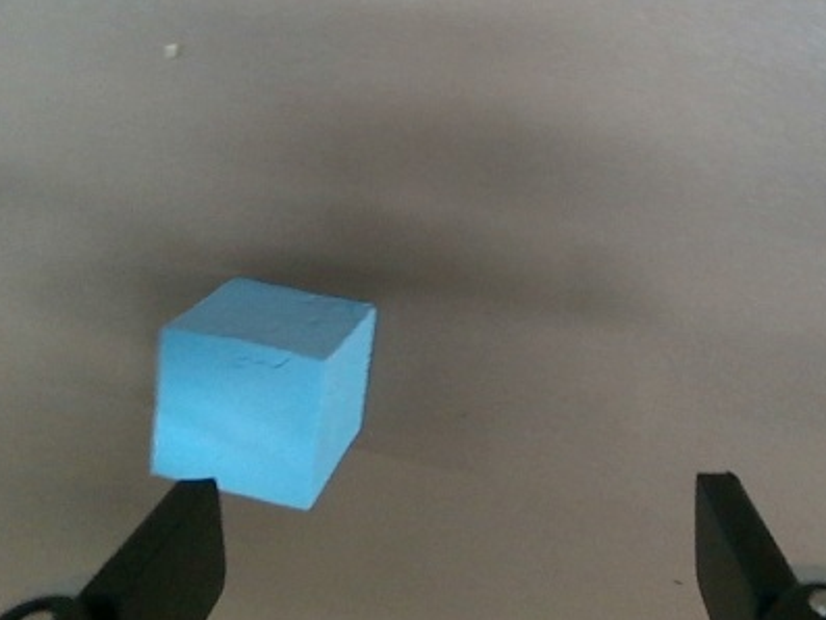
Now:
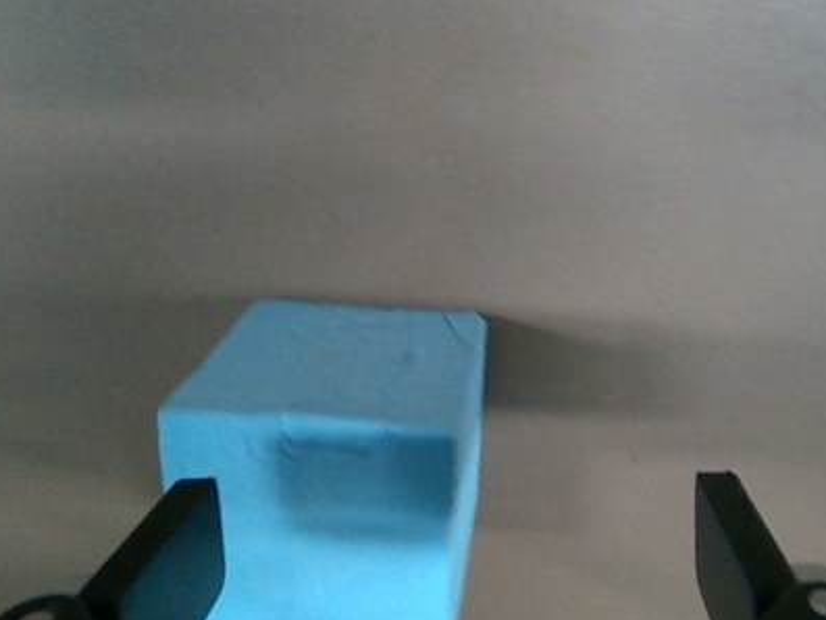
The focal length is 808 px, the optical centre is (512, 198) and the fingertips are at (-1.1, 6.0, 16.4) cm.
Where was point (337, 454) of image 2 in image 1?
[262, 366]
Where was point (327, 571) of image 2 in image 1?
[244, 426]
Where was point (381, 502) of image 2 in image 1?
[282, 396]
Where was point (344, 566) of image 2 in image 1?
[253, 432]
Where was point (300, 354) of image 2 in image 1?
[255, 311]
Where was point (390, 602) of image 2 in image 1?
[277, 457]
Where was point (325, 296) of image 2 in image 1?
[279, 280]
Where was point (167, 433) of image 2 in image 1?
[165, 341]
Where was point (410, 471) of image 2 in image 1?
[302, 381]
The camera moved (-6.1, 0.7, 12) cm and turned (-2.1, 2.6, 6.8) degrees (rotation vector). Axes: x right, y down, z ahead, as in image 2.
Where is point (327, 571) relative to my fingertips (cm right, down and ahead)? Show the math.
Same point in image 1: (244, 426)
Lens distortion: small
Corrected for the turn = (244, 426) rotated by (2.1, -2.6, -6.8) degrees = (233, 430)
Parallax in y = 430 - 571 = -141 px
Pixels from centre = 430 - 198 = 232 px
Depth = (focal length * move down - pixels from centre * move ahead) / parallax = (808 * 0.7 - 232 * 12) / (-141) = (565.6 - 2784) / (-141) = -2218.4 / (-141) = 15.7 cm
Right of the camera = (x - centre x) * depth / focal length = (327 - 512) * 15.7 / 808 = -3.6 cm
Down from the camera = (y - centre y) * depth / focal length = (571 - 198) * 15.7 / 808 = 7.2 cm
From the fingertips = (right, down, depth) - fingertips = (-3.6, 7.2, 15.7) - (-1.1, 6.0, 16.4) = (-2.5, 1.2, -0.7) cm
Between the fingers? maybe
